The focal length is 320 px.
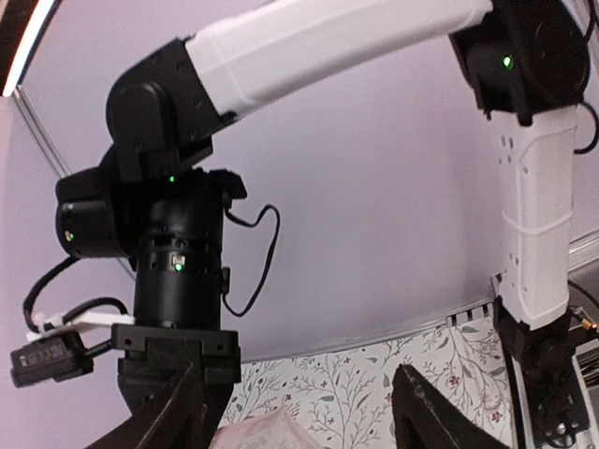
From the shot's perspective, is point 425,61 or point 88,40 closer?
point 425,61

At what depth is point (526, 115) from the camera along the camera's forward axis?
0.159 metres

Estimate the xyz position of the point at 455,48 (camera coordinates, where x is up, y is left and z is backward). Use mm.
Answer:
(127, -117, -192)

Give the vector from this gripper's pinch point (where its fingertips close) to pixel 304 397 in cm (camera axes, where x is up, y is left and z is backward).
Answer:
(-27.1, -1.4, -42.8)

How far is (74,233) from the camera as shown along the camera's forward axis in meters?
0.188

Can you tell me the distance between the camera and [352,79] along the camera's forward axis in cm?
40.3

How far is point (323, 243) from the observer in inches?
21.58

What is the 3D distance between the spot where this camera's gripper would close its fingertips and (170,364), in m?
0.079

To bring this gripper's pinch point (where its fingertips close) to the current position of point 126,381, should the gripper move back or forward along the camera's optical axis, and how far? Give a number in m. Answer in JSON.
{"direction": "forward", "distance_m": 0.045}

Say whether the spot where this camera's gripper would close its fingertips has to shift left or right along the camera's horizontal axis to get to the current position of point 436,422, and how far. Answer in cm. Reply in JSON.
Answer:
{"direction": "right", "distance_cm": 3.2}

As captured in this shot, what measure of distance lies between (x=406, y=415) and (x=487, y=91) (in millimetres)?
218

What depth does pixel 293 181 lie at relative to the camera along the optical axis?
0.505 meters

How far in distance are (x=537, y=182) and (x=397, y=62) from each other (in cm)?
27.2

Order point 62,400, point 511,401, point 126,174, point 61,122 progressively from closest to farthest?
point 126,174, point 511,401, point 62,400, point 61,122

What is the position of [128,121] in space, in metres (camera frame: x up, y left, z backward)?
(0.054, 0.092, -0.153)

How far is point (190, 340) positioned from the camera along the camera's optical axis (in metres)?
0.141

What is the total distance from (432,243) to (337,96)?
10.92 inches

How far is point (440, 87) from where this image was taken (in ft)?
1.228

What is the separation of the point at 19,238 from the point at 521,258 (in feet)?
2.801

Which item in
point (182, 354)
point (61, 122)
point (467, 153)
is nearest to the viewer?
point (182, 354)

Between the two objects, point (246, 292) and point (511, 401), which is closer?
point (511, 401)

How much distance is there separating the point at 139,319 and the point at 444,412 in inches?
6.36

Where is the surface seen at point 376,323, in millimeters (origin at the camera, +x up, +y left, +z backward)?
(-207, -161, -607)

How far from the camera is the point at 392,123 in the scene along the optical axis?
0.418 meters

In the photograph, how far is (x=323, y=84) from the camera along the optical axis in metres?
0.417

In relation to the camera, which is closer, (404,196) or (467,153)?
(467,153)

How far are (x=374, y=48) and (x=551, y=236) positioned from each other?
7.40 inches
